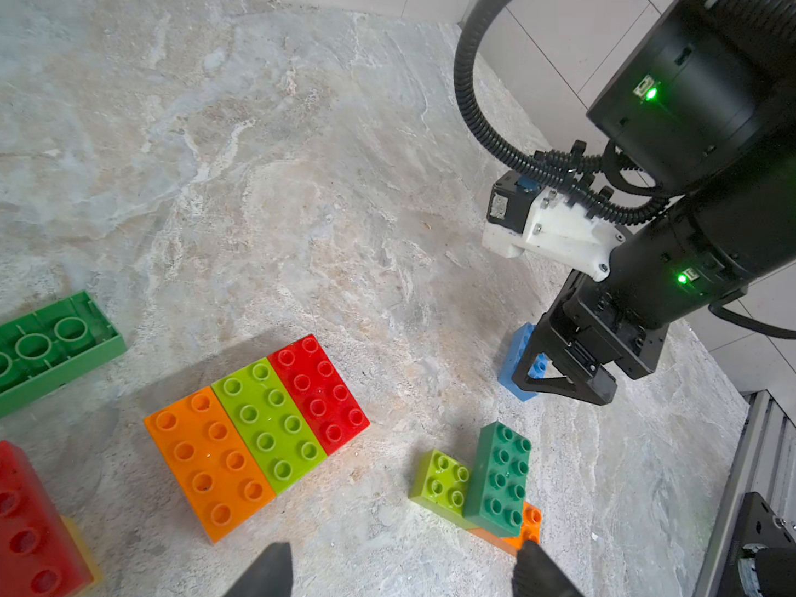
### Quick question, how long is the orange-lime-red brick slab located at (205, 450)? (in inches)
2.4 inches end to end.

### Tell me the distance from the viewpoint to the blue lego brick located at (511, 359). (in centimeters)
Depth: 32.3 centimeters.

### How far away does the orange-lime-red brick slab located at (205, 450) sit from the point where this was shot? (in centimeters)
I'd estimate 17.5 centimeters.

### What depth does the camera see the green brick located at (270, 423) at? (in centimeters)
Around 19.2 centimeters.

